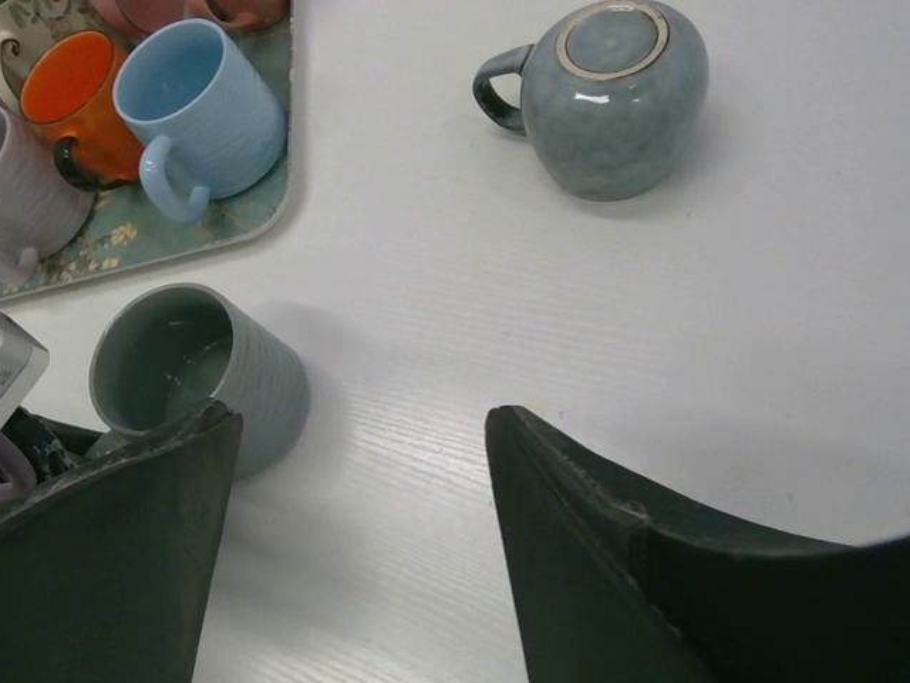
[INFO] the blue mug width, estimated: 9.2 cm
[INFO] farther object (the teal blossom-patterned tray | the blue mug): the teal blossom-patterned tray
